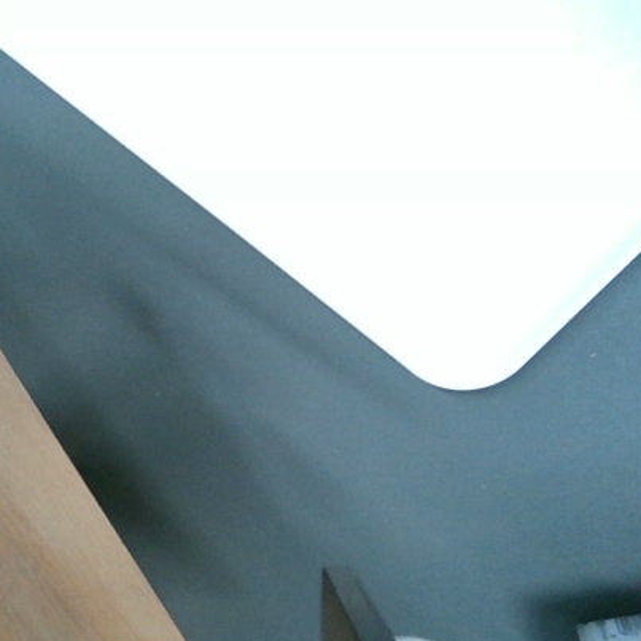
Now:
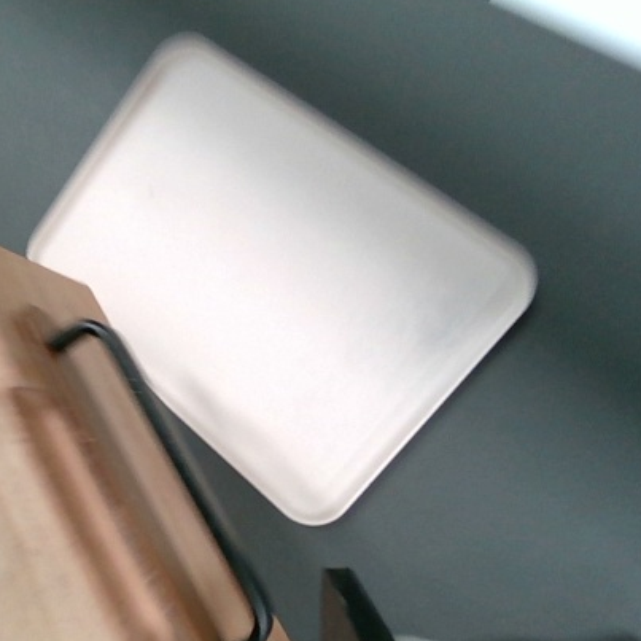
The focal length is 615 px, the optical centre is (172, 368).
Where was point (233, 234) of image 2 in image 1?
out of view
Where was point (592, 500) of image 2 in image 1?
out of view
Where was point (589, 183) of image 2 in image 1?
out of view
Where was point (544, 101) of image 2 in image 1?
out of view
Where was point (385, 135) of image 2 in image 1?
out of view
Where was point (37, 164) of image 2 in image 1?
out of view
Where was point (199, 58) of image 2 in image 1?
out of view
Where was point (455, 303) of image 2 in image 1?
out of view
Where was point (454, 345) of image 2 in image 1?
out of view
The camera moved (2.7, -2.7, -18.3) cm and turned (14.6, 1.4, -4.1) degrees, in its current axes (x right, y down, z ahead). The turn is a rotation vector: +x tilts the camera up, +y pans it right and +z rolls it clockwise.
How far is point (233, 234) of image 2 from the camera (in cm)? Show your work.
In image 1: out of view, so can't triangulate
Depth by eye ≈ 51.4 cm
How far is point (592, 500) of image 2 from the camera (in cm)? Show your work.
In image 1: out of view, so can't triangulate
Depth by eye ≈ 42.1 cm
